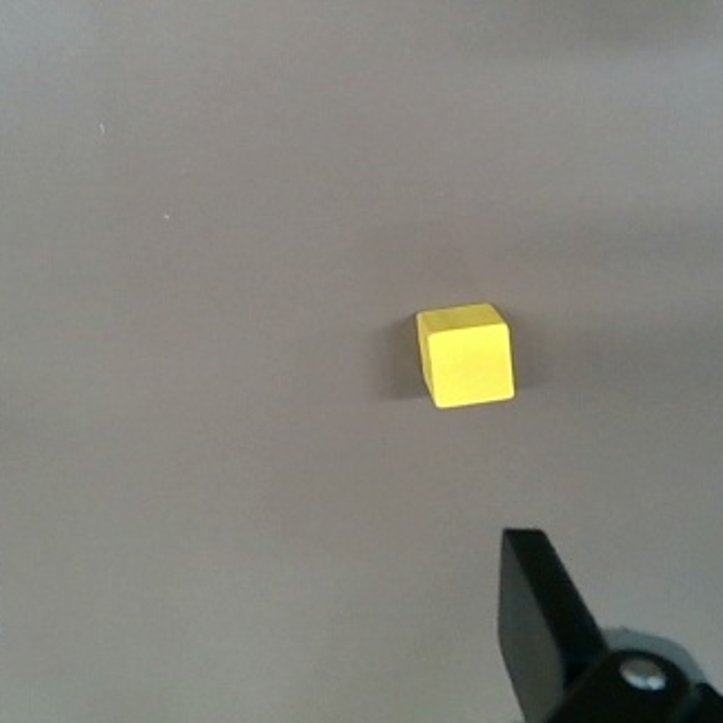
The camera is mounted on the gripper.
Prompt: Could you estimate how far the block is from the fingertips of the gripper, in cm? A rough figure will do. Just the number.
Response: 38

